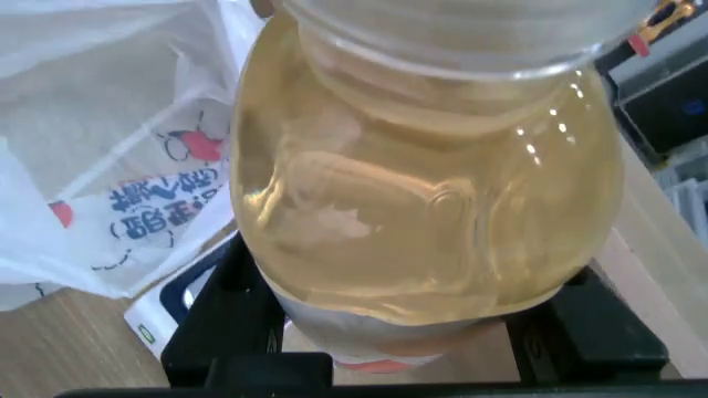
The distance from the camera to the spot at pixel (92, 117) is 331 mm.
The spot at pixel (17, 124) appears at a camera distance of 291 mm.
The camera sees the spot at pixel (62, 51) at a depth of 321 mm.
